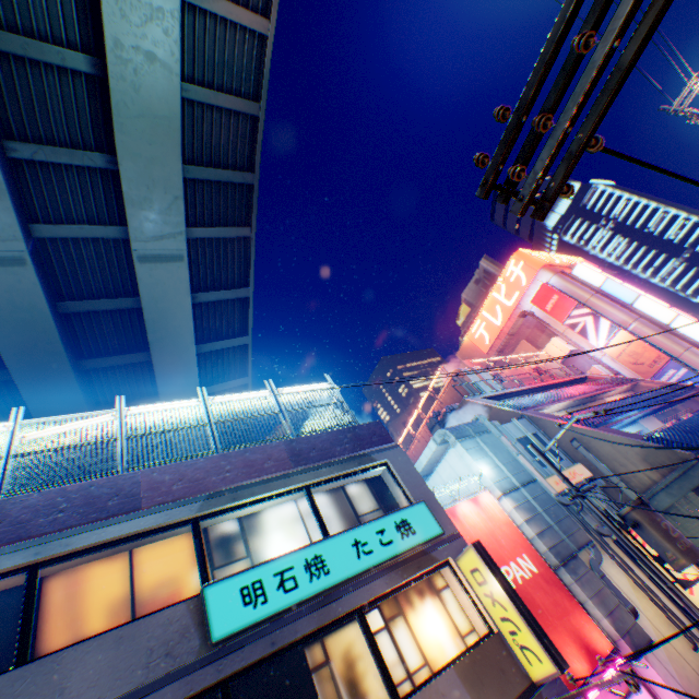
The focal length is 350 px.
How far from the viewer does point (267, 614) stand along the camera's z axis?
263 inches

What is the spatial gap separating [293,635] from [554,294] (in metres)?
40.5

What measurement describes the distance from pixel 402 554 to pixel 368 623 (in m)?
1.63

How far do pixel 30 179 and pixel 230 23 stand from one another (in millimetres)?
9434

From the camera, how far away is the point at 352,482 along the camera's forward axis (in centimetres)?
1040

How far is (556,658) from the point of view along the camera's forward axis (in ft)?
22.3

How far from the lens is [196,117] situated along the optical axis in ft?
46.1

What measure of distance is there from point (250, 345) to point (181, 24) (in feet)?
49.4

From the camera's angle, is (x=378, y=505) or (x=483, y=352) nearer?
(x=378, y=505)

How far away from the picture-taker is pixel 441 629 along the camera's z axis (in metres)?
7.94

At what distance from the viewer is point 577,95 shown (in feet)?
7.99

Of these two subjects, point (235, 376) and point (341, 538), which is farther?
point (235, 376)

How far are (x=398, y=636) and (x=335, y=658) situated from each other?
4.79 feet

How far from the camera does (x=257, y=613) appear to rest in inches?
261

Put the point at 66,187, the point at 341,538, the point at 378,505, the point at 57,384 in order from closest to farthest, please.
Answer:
the point at 341,538 < the point at 378,505 < the point at 66,187 < the point at 57,384

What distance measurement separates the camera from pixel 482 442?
14.6m

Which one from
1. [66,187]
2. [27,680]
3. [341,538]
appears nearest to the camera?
[27,680]

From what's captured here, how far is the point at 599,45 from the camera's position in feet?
7.57

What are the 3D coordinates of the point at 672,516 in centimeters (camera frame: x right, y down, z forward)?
(1335, 689, 1446)

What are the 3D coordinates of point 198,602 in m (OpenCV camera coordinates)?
(-2.85, 4.76, 6.58)

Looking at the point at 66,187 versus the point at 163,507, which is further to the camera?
the point at 66,187

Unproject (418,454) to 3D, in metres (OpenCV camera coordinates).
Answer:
(6.14, 9.33, 30.95)

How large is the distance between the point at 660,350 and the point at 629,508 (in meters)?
30.1
